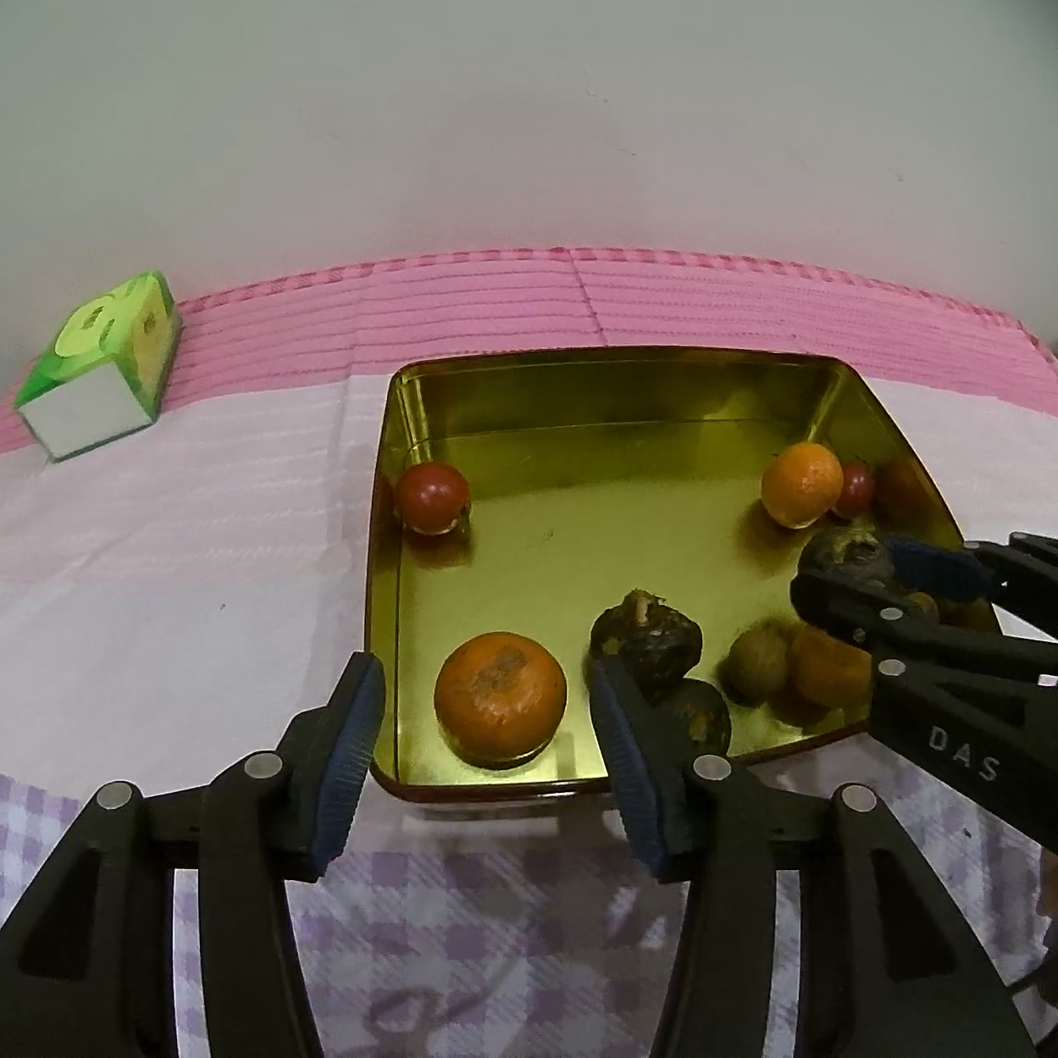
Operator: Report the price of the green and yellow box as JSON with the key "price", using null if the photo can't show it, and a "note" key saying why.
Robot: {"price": null, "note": "The photo does not show what the box cost, so I can't tell."}
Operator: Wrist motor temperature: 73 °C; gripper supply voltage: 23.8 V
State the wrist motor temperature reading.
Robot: 73 °C
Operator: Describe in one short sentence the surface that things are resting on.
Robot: Things are resting on a cloth with pink, white and purple checked areas.
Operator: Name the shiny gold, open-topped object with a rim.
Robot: A metallic gold tray
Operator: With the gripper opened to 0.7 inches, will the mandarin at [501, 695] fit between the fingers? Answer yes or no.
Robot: no
